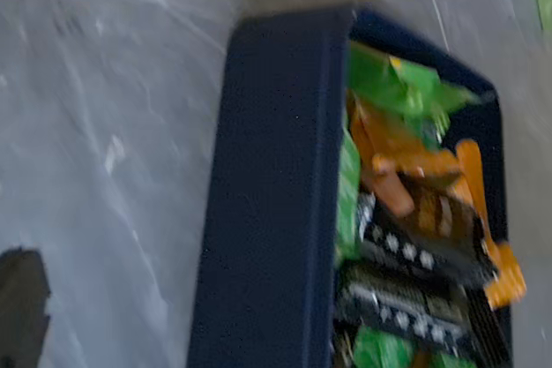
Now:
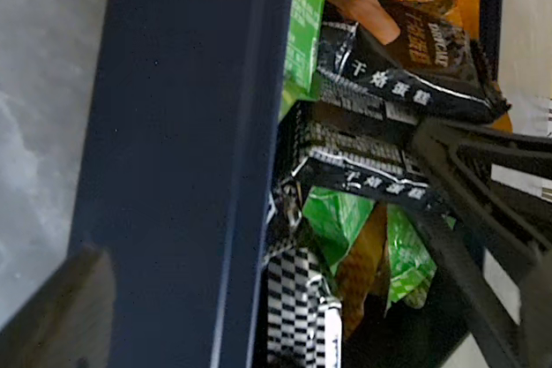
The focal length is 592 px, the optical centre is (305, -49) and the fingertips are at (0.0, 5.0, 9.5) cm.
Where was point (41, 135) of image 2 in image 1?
[169, 287]
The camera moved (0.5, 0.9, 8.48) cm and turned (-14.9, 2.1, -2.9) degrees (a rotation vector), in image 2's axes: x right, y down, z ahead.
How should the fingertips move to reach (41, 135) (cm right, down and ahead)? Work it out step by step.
Match in image 1: (169, 287)
Lens distortion: small
Without the rotation = (169, 287) rotated by (14.9, -2.1, 2.9) degrees = (149, 101)
Disparity in x = 149 - 41 = 108 px
Pixels from centre = 149 - 305 = -156 px
Depth = (focal length × move right - pixels from centre × move ahead) / disparity = (592 × 0.5 - (-156) × 8.48) / 108 = (296 - (-1322.88)) / 108 = 1618.88 / 108 = 15.0 cm
Right of the camera ≈ -6.7 cm
Down from the camera ≈ 4.4 cm
Offset = (right, down, depth) - fingertips = (-6.7, 4.4, 15.0) - (0.0, 5.0, 9.5) = (-6.7, -0.6, 5.5) cm
Between the fingers? no
